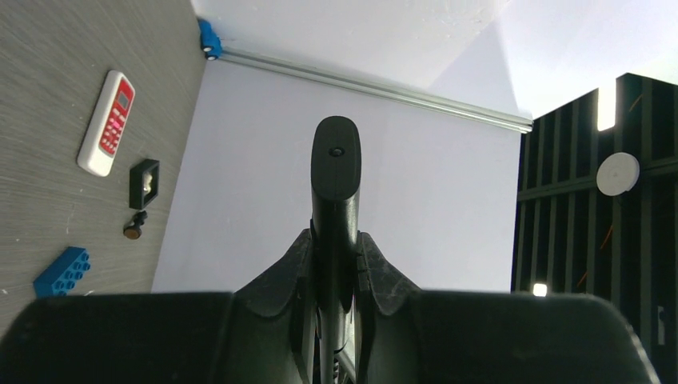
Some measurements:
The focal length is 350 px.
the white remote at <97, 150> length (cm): 13.4
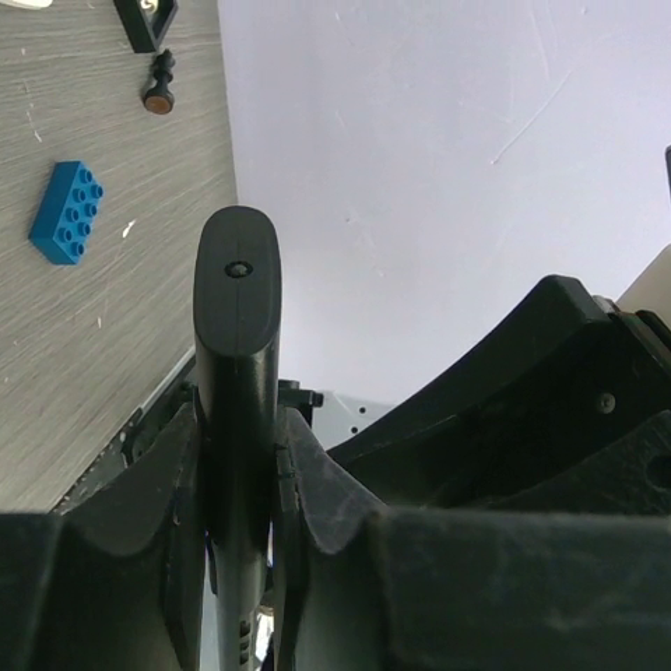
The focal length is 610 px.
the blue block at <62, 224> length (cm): 6.9
